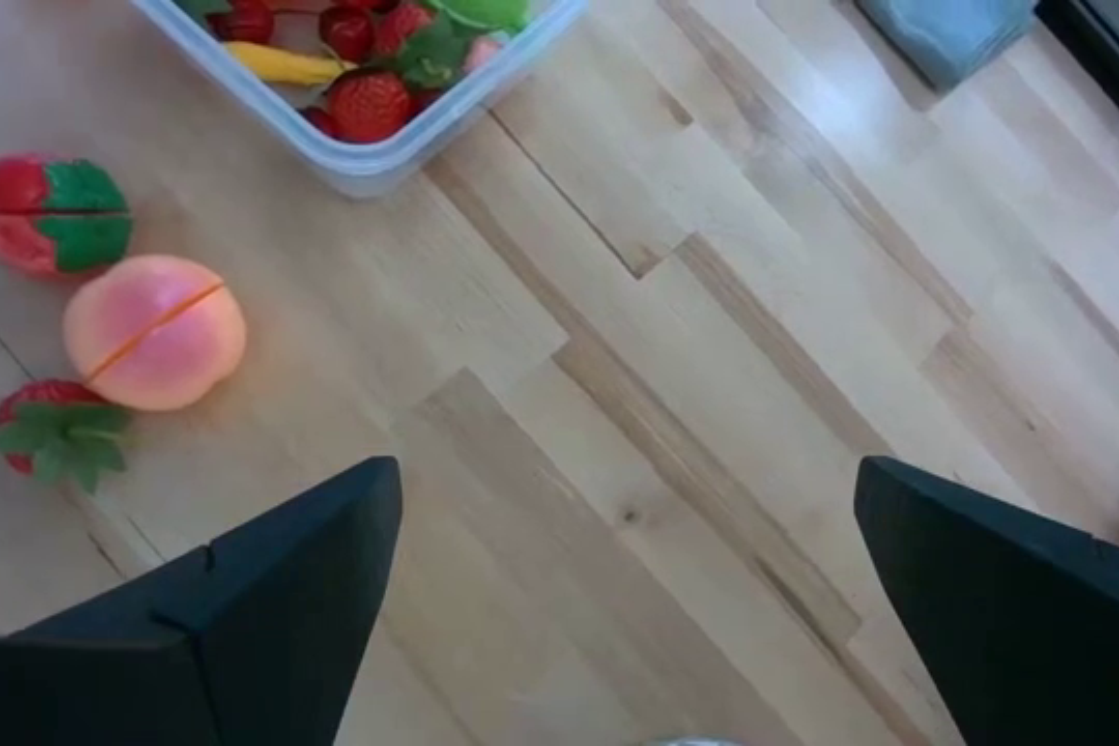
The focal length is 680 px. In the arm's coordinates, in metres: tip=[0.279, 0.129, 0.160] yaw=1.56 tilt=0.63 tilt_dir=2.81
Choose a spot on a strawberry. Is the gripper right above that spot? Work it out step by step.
Strawberry: at (61, 425)
Where the gripper would land: (511, 512)
Error right in the image ≈ -0.150 m
Error up in the image ≈ 0.023 m
Image right, in the arm's axes = (cos(yaw), sin(yaw)) = (cos(1.56), sin(1.56)) = (0.011, 1.000)
Image up, in the arm's axes = (-sin(yaw), cos(yaw)) = (-1.000, 0.011)
Move = error right · image right + error up · image up = -0.150 · (0.011, 1.000) + 0.023 · (-1.000, 0.011) = (-0.025, -0.150) m
Target = tip + move = (0.279, 0.129) + (-0.025, -0.150) = (0.254, -0.021) m
Distance to move = √((-0.025)² + (-0.150)²) = 0.152 m
Lined up (within 0.02 m)? 0.152 ≥ 0.02, so no
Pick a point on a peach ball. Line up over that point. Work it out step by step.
Peach ball: at (154, 318)
Where the gripper would land: (511, 512)
Error right in the image ≈ -0.124 m
Error up in the image ≈ 0.057 m
Image right, in the arm's axes = (cos(yaw), sin(yaw)) = (cos(1.56), sin(1.56)) = (0.011, 1.000)
Image up, in the arm's axes = (-sin(yaw), cos(yaw)) = (-1.000, 0.011)
Move = error right · image right + error up · image up = -0.124 · (0.011, 1.000) + 0.057 · (-1.000, 0.011) = (-0.058, -0.123) m
Target = tip + move = (0.279, 0.129) + (-0.058, -0.123) = (0.221, 0.006) m
Distance to move = √((-0.058)² + (-0.123)²) = 0.136 m
Already lined up (within 0.02 m)? 0.136 ≥ 0.02, so no
